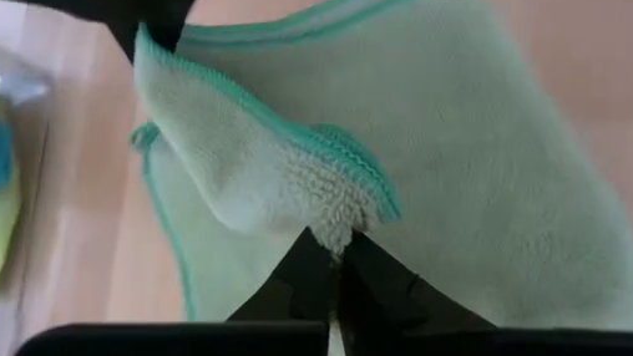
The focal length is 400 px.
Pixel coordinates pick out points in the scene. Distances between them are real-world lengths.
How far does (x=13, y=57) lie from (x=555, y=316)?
1.341 feet

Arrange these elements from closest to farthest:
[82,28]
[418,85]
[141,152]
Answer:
[418,85] → [141,152] → [82,28]

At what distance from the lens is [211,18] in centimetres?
25.6

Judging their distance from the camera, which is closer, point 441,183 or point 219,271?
point 441,183

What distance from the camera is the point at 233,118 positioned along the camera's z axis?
13.4 cm

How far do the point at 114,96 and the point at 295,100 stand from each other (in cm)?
14.4

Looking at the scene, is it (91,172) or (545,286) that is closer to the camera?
(545,286)

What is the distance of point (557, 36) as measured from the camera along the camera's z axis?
192 mm

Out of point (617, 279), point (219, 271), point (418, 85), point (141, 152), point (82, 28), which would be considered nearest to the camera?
point (617, 279)

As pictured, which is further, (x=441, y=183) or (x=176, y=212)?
(x=176, y=212)

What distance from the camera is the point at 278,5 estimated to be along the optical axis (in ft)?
0.792

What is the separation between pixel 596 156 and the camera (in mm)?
181

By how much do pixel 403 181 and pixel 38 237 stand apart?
25.7cm

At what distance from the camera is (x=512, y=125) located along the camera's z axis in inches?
7.55

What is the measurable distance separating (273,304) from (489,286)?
0.484 ft

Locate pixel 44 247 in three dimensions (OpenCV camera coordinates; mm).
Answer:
(-194, 49, 273)

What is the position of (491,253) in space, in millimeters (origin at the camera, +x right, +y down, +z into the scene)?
(77, 33, 184)

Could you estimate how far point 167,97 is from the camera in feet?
0.463

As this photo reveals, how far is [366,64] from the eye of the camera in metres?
0.214

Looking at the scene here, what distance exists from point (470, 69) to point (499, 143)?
40 millimetres

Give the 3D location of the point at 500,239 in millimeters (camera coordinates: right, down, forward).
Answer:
(81, 27, 184)

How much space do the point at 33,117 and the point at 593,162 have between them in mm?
361

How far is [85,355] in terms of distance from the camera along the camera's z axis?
0.034 m
